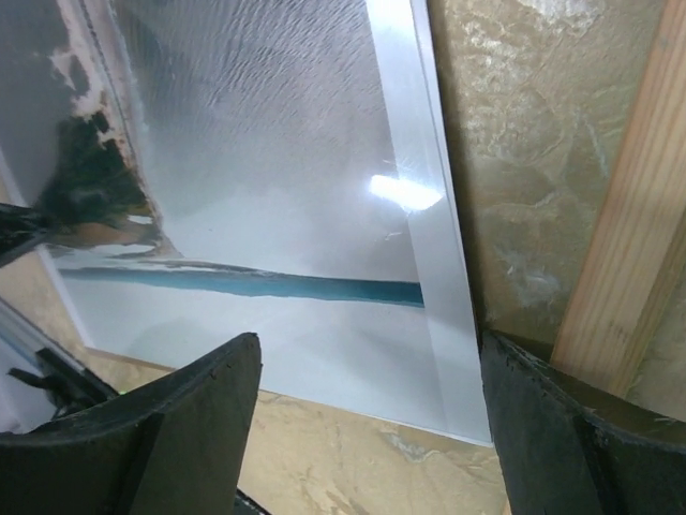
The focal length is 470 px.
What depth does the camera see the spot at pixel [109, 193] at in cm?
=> 24 centimetres
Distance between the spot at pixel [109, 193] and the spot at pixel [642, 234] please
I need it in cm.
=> 24 centimetres
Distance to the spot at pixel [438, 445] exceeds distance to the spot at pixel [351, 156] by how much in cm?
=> 3 centimetres
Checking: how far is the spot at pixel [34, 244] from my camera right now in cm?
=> 25 centimetres
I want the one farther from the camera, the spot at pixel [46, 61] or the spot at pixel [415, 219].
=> The spot at pixel [46, 61]
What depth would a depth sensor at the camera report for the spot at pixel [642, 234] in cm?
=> 10 centimetres
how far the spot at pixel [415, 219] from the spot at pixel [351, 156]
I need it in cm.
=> 3 centimetres
